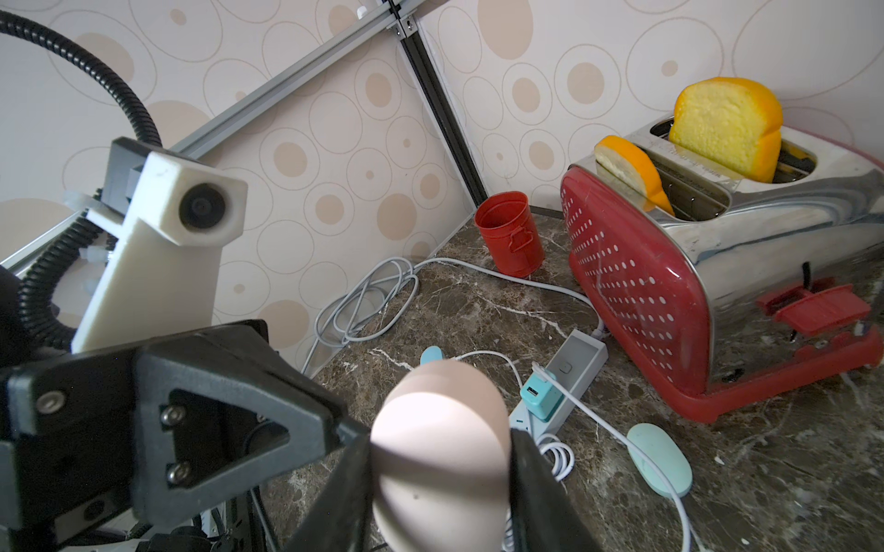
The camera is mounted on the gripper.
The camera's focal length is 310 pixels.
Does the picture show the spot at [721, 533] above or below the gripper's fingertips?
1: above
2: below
2

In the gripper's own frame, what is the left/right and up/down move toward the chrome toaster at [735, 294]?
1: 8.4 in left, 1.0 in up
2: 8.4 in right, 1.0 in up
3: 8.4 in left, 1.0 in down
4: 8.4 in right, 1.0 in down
4

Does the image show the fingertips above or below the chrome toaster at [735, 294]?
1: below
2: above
1

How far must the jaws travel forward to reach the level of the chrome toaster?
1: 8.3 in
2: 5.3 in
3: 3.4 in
2

